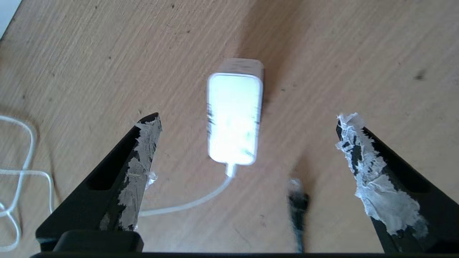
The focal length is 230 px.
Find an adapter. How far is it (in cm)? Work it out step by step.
Position in the image: (235, 118)
Edges: (207, 110), (260, 112)
Apparent size = sqrt((260 - 207)**2 + (112 - 110)**2) = 53 px
True size ~ 3.0 cm
Depth = focal length * true size / apparent size = 230 * 3.0 / 53 = 13.0 cm
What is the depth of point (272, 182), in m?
0.194
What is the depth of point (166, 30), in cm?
18.6
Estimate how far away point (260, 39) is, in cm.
17.8
